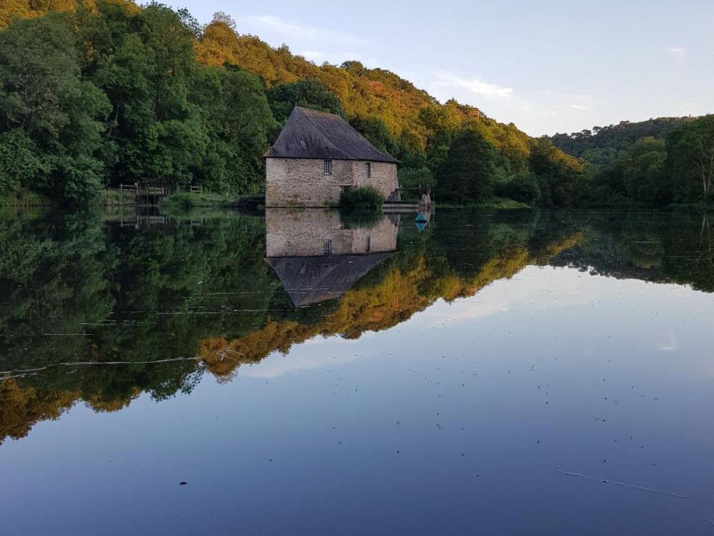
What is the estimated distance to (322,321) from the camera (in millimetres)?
8826

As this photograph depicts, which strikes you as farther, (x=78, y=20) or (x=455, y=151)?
(x=455, y=151)

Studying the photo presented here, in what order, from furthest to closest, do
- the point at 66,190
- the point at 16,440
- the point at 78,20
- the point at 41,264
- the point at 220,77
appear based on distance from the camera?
1. the point at 220,77
2. the point at 78,20
3. the point at 66,190
4. the point at 41,264
5. the point at 16,440

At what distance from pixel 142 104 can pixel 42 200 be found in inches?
419

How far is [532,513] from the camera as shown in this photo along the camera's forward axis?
3.71 m

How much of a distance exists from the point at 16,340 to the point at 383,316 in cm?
480

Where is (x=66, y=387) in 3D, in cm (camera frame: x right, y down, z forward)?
(-278, 114, 603)

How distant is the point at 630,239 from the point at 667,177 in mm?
50326

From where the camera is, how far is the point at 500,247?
64.5ft

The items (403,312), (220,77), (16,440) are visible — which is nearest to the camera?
(16,440)

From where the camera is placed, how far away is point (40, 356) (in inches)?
275

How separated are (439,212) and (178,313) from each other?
4275 cm

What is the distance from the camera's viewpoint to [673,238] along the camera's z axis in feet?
78.5

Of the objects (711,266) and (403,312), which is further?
(711,266)

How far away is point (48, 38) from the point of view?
128ft

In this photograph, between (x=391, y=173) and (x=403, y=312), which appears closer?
(x=403, y=312)

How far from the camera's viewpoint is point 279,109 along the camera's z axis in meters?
65.4

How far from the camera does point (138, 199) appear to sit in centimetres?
4931

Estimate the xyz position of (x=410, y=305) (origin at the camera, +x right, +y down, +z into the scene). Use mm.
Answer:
(864, 607, 10071)

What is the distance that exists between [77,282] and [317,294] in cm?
453

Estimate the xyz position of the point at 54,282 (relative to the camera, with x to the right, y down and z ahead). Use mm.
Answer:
(-5505, 265, 11464)

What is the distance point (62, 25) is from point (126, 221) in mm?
18093

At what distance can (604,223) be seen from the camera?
35451 mm
